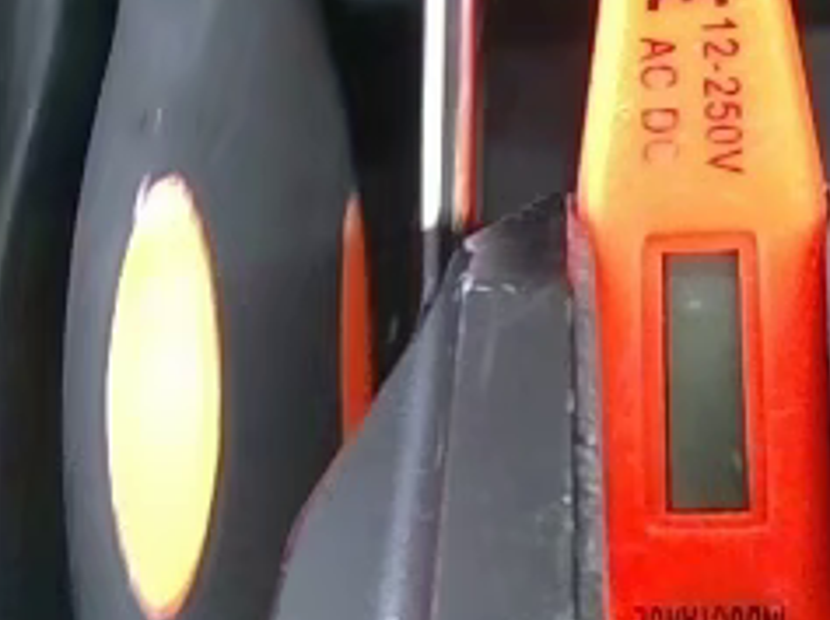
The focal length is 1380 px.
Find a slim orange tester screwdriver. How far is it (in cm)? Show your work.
Pixel: (702, 208)
Edge pixels: (579, 193), (824, 184)
Size in pixels = sqrt((824 - 579)^2 + (193 - 184)^2) = 245 px
Real size: about 1.7 cm
Distance = focal length * real size / size in pixels = 1380 * 1.7 / 245 = 9.6 cm
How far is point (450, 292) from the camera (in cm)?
8.4
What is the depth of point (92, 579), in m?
0.10
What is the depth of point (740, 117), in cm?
9.3
